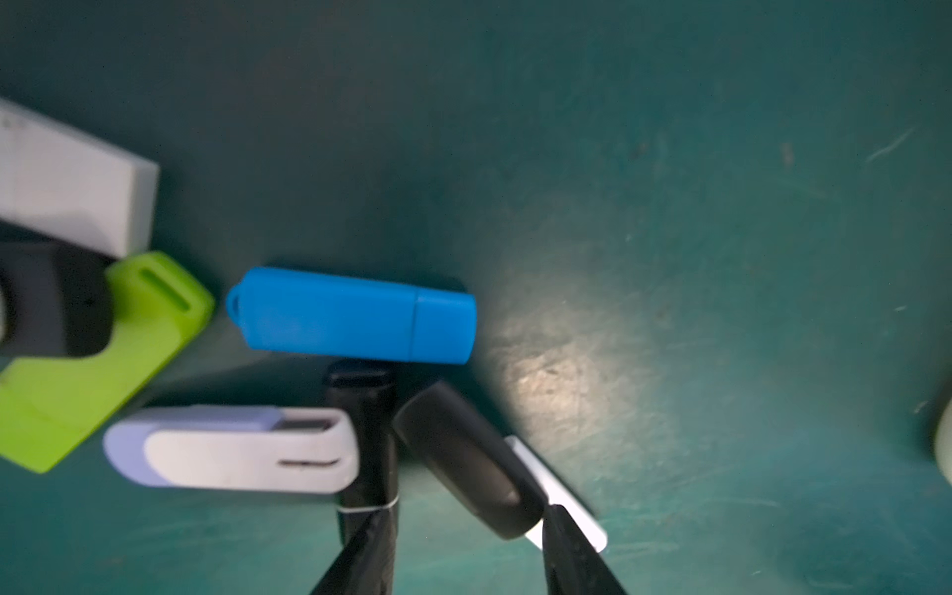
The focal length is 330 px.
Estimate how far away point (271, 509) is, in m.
0.100
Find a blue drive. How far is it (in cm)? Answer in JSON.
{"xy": [295, 311], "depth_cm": 7.2}
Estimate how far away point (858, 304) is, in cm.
10.3
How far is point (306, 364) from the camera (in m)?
0.085
